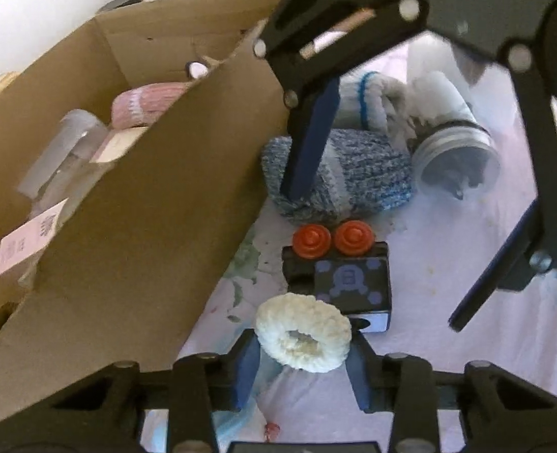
distance from camera to the surface at column 40, row 20:
98cm.
the surface at column 298, row 185 depth:
17cm.
closest between the surface at column 225, row 4 and the surface at column 77, row 206:
The surface at column 77, row 206.
the surface at column 533, row 365 depth from viewpoint:
14cm.
camera depth of the surface at column 209, row 362:
11cm.
the surface at column 123, row 255 distance from viewpoint:
13cm.
